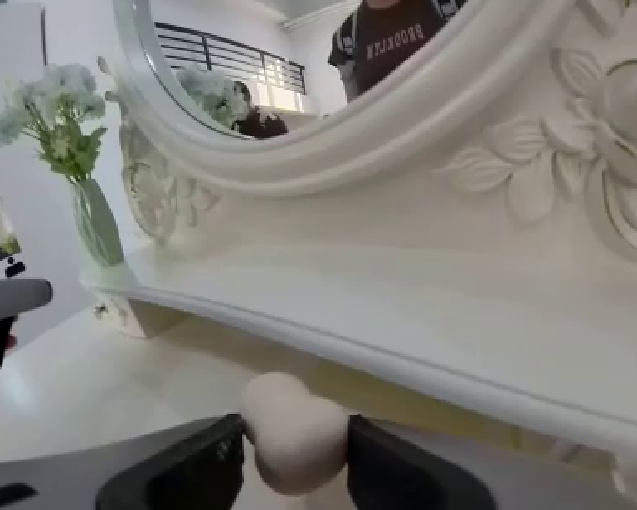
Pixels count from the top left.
Input: In terms of depth, which comes first from the camera: the point at x=87, y=230 or the point at x=480, y=387?
Output: The point at x=480, y=387.
Input: Give the depth of the point at x=403, y=235 relative to the camera.
Output: Approx. 187 millimeters.
Input: Is it the point at x=350, y=338 or the point at x=272, y=173 that's closer to the camera?
Output: The point at x=350, y=338.
Input: What is the depth value of the point at x=241, y=176?
Output: Approx. 223 millimeters.
